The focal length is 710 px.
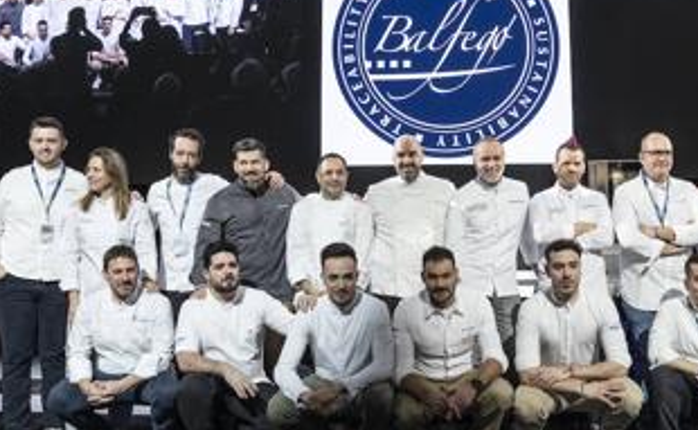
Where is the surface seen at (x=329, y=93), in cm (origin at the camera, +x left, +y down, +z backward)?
(15, -101, -588)

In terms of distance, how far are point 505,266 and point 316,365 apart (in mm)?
1128

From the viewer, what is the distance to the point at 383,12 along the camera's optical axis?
583 cm

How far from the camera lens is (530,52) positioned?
18.6ft

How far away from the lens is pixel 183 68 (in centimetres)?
610

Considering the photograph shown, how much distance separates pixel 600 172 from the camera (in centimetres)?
555

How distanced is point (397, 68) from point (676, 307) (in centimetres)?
321

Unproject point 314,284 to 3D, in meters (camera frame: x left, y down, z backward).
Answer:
(0.17, 0.35, -3.68)

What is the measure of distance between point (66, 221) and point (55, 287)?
334 millimetres

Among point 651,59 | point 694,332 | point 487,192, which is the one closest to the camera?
point 694,332

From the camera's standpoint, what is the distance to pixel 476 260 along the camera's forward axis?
12.4 ft

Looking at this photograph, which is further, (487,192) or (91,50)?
(91,50)

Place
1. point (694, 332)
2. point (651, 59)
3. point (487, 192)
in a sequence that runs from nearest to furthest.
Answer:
1. point (694, 332)
2. point (487, 192)
3. point (651, 59)

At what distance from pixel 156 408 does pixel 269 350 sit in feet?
2.21

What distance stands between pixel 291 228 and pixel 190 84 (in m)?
2.75

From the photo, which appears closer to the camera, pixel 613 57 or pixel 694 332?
pixel 694 332

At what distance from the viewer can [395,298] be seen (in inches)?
154

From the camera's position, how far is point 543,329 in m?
3.34

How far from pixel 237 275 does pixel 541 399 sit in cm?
158

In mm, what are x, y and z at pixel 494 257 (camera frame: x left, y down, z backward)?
(-780, 226, -3747)

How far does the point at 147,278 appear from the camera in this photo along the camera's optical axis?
377 centimetres

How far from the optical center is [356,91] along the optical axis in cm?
585
